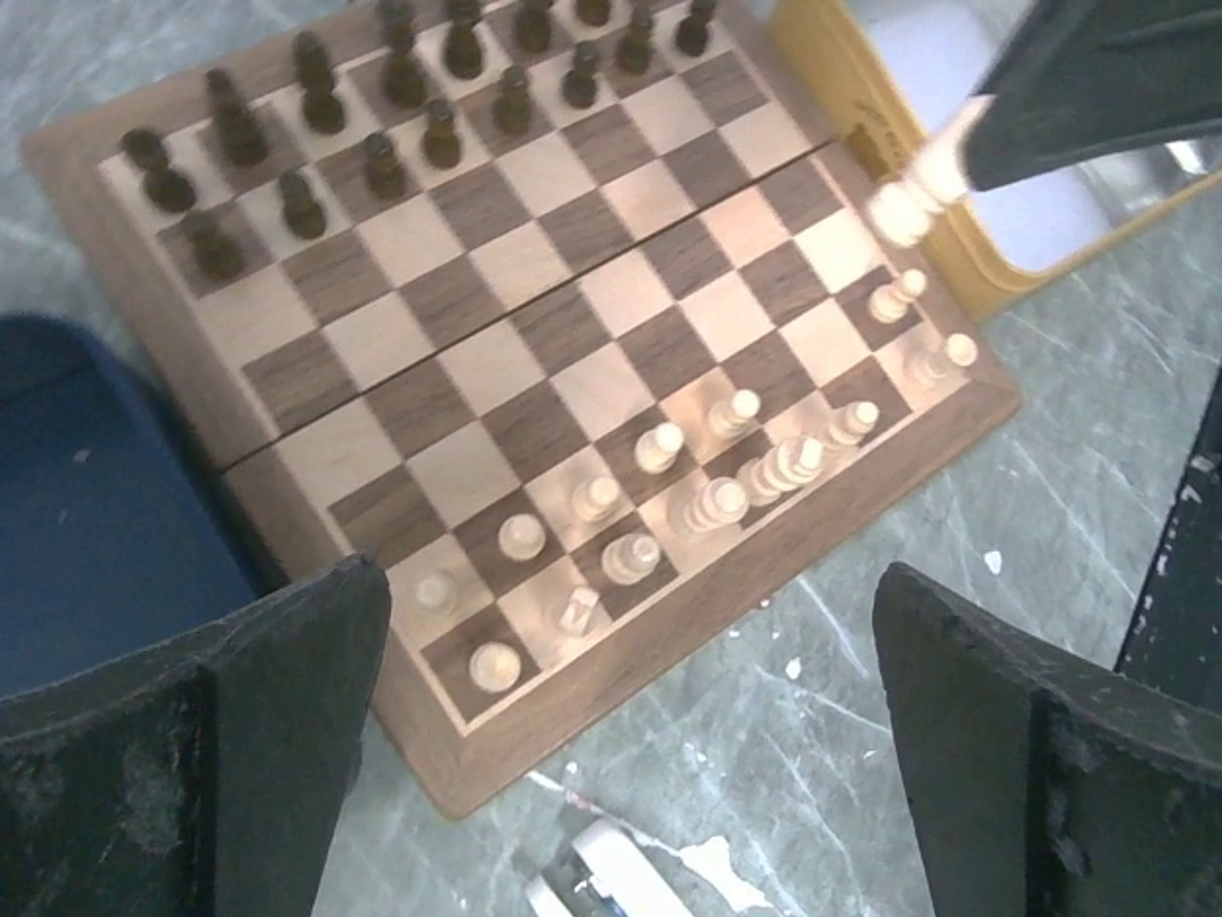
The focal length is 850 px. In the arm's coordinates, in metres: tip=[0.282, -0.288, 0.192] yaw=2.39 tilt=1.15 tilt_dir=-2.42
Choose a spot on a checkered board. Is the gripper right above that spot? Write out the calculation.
Checkered board: at (481, 392)
Spot straight below the gripper: (550, 633)
Offset right in the image ≈ -0.030 m
Offset up in the image ≈ 0.087 m
Image right, in the arm's axes = (cos(yaw), sin(yaw)) = (cos(2.39), sin(2.39)) = (-0.731, 0.683)
Image up, in the arm's axes = (-sin(yaw), cos(yaw)) = (-0.683, -0.731)
Move = offset right × image right + offset up × image up = -0.030 × (-0.731, 0.683) + 0.087 × (-0.683, -0.731) = (-0.037, -0.084) m
New position = tip + move = (0.282, -0.288) + (-0.037, -0.084) = (0.245, -0.372) m
Distance to move = √((-0.037)² + (-0.084)²) = 0.092 m
Lined up (within 0.02 m)? 0.092 ≥ 0.02, so no
